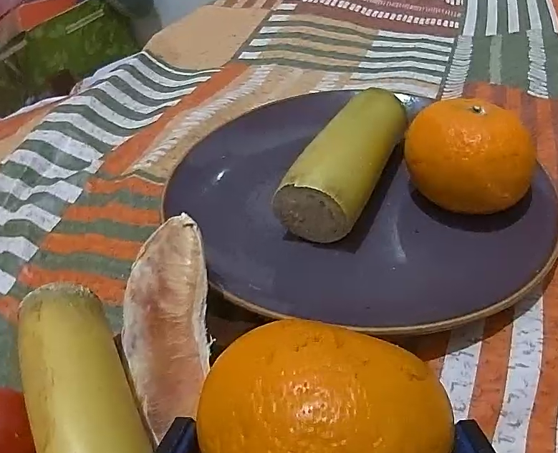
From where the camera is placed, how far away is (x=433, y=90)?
1.058ft

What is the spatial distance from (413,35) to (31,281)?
0.396m

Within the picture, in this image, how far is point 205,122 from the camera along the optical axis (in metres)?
0.310

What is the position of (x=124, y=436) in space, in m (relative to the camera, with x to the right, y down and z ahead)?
(-0.045, 0.056, 0.109)

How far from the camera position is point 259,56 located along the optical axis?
0.410m

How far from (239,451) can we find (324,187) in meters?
0.112

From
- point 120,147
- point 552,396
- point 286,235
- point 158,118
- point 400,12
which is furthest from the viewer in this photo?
point 400,12

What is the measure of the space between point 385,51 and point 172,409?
370 mm

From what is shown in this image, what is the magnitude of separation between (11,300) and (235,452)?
19.2 cm

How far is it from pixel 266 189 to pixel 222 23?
316 millimetres

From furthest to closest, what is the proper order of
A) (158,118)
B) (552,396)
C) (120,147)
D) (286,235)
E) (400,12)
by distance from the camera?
(400,12), (158,118), (120,147), (286,235), (552,396)

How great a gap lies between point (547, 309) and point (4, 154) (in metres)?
0.392

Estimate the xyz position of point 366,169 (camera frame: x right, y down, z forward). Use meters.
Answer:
(0.038, -0.026, 0.193)

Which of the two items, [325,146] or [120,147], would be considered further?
[120,147]

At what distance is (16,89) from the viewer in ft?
4.363

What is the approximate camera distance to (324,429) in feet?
0.276

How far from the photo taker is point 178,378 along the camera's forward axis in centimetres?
13.5

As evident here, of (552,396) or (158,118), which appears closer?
(552,396)

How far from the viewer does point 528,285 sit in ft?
0.484

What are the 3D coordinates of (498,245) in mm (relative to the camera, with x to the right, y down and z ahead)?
(95, 5, 178)

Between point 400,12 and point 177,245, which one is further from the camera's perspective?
point 400,12

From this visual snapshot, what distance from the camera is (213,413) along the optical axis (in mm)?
97

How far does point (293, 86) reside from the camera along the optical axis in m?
0.361
